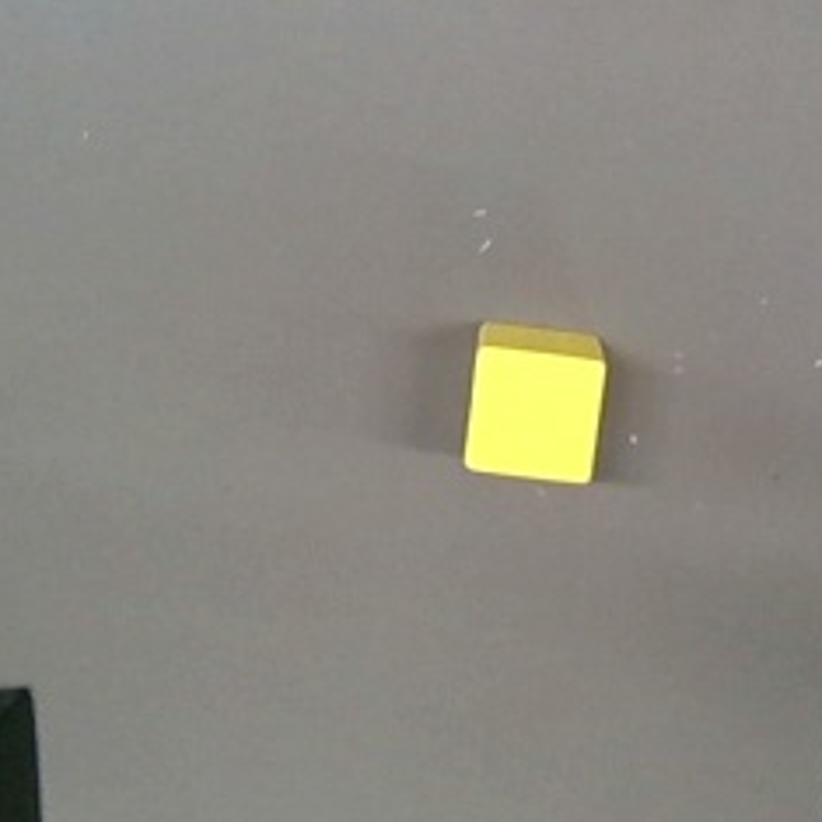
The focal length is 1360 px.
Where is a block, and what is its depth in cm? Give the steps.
Location: (533, 407)
Edge pixels: (466, 395), (602, 412)
Size in the image = sqrt((602 - 466)^2 + (412 - 395)^2) = 137 px
Real size: about 5.3 cm
Depth = focal length * real size / size in the image = 1360 * 5.3 / 137 = 52.6 cm
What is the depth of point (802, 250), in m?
0.563
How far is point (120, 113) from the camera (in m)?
0.559
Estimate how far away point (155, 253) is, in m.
0.568
